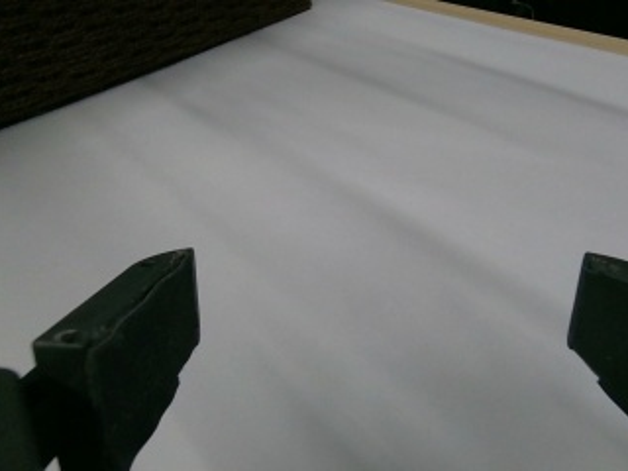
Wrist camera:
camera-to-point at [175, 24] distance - 15.8 inches
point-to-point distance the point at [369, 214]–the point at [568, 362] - 4.8 inches
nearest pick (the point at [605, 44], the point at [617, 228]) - the point at [617, 228]
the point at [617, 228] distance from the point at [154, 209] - 10.4 inches
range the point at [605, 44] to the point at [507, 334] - 15.5 inches
